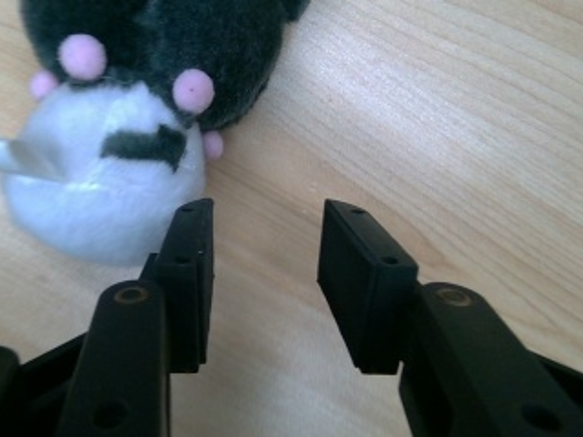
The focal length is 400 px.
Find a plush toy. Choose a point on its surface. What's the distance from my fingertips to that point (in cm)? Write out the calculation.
Where the fingertips would meet: pixel (265, 241), depth ≈ 11.2 cm
Plush toy: pixel (159, 66), depth ≈ 9.7 cm
Ahead = object depth - fingertip depth = 9.7 - 11.2 = -1.5 cm
Right of the fingertips ≈ -2.7 cm
Down from the fingertips ≈ -4.4 cm
Straight-line distance = √(ahead² + right² + down²) = √((-1.5)² + (-2.7)² + (-4.4)²) = 5.4 cm
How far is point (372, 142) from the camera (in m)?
0.144
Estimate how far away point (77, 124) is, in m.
0.090
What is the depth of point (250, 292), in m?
0.146
